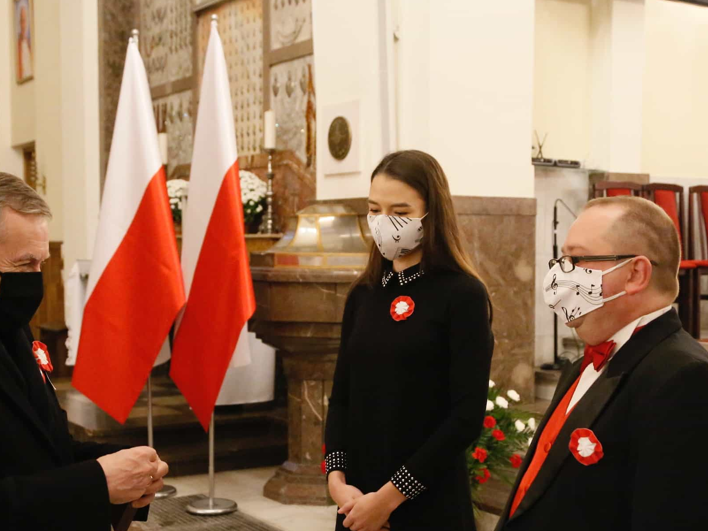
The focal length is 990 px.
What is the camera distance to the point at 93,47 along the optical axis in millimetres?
9745

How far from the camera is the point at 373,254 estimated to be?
249 centimetres

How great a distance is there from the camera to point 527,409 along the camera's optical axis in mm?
5692

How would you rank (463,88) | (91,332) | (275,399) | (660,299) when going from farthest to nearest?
(275,399) → (463,88) → (91,332) → (660,299)

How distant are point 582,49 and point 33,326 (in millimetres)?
6630

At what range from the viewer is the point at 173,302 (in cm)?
488

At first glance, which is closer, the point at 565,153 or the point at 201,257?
the point at 201,257

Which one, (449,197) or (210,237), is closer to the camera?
(449,197)

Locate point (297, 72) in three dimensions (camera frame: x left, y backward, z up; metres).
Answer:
(0.40, -7.10, 1.37)

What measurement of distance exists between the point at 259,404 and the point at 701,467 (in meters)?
5.77

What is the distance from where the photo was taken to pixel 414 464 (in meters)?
2.21

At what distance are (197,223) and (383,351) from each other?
2.89 meters

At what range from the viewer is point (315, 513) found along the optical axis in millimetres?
5042

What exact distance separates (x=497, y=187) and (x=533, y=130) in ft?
4.71

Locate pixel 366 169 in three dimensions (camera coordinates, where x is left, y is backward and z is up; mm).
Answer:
(-77, -5923, 568)

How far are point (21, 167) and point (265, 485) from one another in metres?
7.76

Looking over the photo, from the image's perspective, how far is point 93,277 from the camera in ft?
16.1

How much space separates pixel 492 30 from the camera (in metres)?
5.79

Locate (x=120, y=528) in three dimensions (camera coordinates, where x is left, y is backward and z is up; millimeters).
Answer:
(437, -1844, -492)

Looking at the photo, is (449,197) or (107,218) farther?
(107,218)

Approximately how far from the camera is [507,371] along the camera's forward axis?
5.88m

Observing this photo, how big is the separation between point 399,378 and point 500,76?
386cm

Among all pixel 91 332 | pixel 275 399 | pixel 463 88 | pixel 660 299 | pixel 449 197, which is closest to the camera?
pixel 660 299
